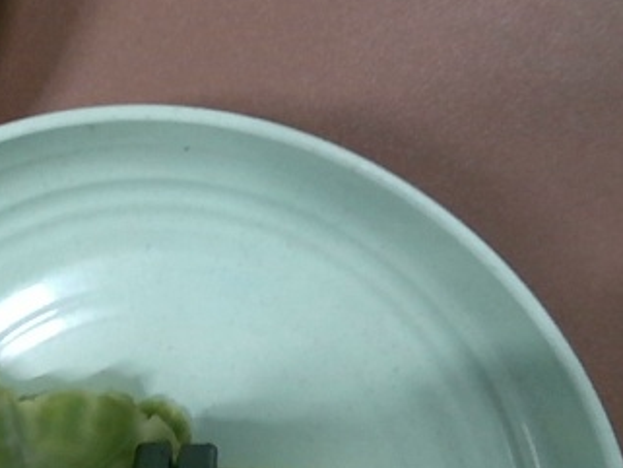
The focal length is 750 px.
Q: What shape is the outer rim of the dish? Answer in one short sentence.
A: The rim is curved, like part of a circle.
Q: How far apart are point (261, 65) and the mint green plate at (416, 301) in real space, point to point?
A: The estimated distance from the mint green plate at (416, 301) to point (261, 65) is 6.4 cm.
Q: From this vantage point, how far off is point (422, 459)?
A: The camera depth at point (422, 459) is 16.3 cm.
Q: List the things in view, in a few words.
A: Pale green plate, green leafy-looking item, dark gripper tips, brown surface
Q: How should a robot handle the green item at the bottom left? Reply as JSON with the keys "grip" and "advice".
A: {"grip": "gentle", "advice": "Close the fingers slowly and avoid squashing it or scraping the plate."}
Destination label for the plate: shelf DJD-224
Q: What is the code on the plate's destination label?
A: DJD-224
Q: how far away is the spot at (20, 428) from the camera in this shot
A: Measured from the camera, the spot at (20, 428) is 15.1 cm away.
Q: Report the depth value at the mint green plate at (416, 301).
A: The camera's distance to the mint green plate at (416, 301) comes out to 15.8 cm.
